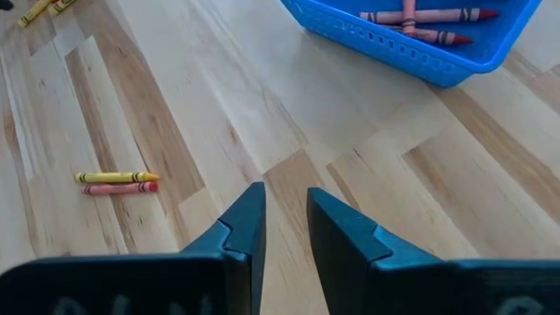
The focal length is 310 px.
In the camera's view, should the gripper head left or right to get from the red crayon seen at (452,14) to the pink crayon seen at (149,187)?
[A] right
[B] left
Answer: [B]
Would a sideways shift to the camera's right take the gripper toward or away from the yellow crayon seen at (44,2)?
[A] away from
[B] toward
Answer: [A]
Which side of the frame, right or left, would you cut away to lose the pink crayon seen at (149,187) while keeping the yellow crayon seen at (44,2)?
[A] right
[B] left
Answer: [A]
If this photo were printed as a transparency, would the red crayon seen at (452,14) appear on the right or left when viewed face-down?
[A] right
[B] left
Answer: [B]
